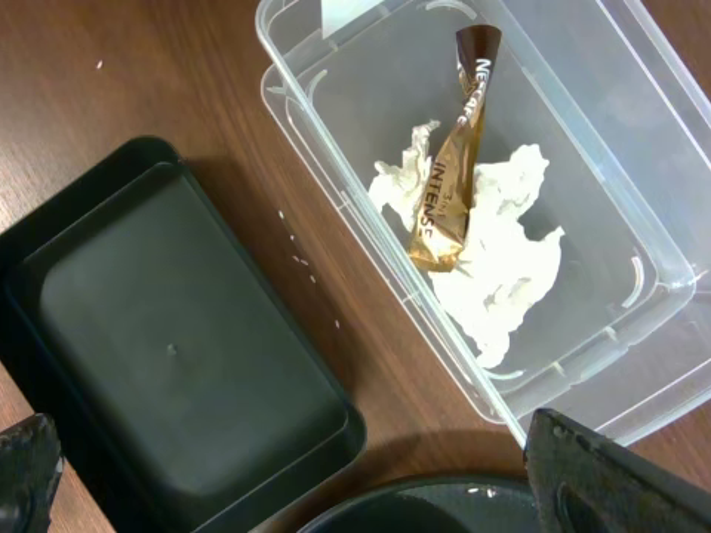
Q: Where is the shallow black tray at (153, 348) left-right relative to the gripper fingers, and how far? Round it.
A: 11 centimetres to the left.
Q: Along the viewing direction, how far away is the brown stick packet? Round it.
A: 33 centimetres.
Q: How far ahead of the fingertips, along the approach axis, is the shallow black tray at (153, 348)? Round it.
A: 23 centimetres.
